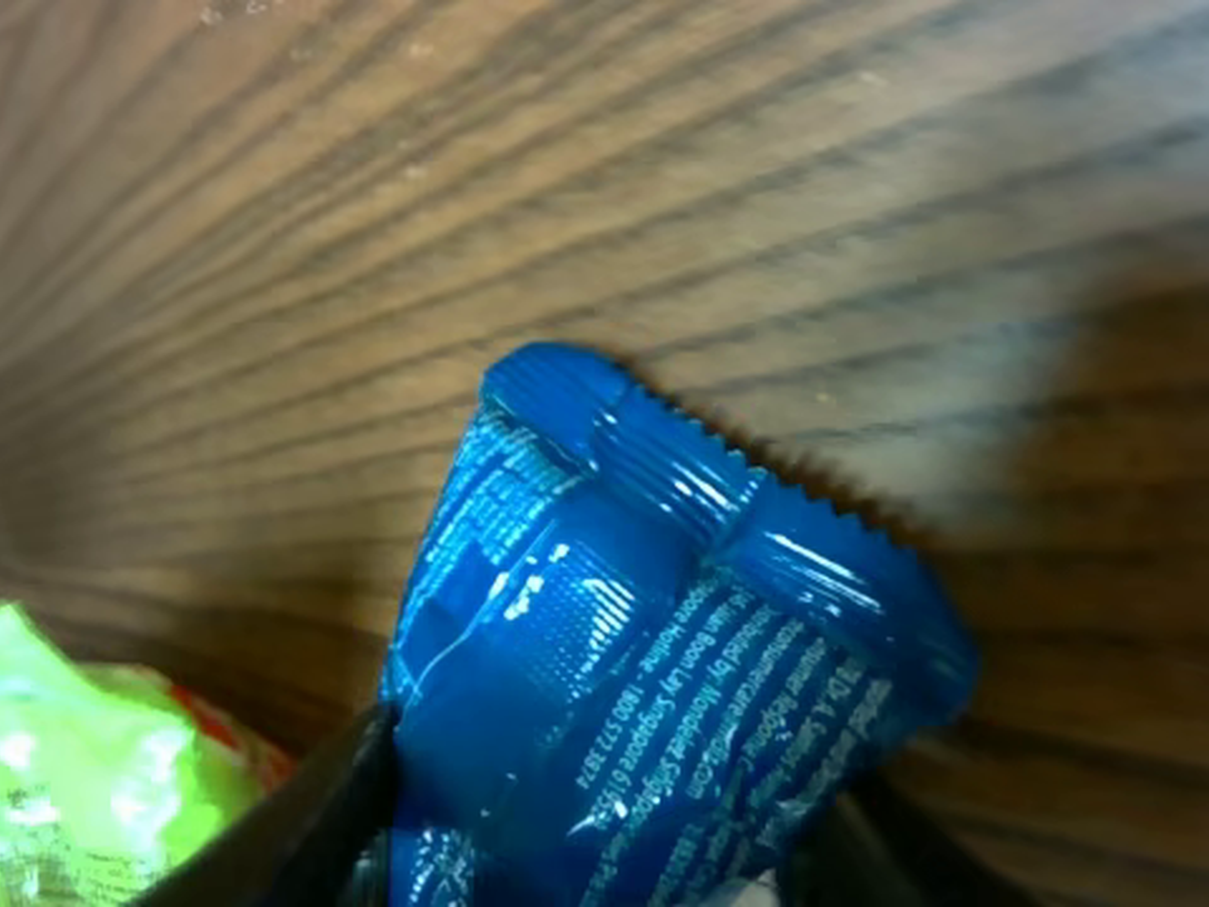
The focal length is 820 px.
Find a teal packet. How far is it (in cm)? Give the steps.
Pixel: (681, 643)
Opposite edges: (405, 594), (862, 767)
Apparent size = √((862 − 405)² + (767 − 594)²) = 489 px
True size ≈ 4.9 cm
Distance from the camera = focal length × true size / apparent size = 820 × 4.9 / 489 = 8.2 cm
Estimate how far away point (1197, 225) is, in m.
0.071
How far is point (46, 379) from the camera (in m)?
0.188
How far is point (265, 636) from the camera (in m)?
0.154
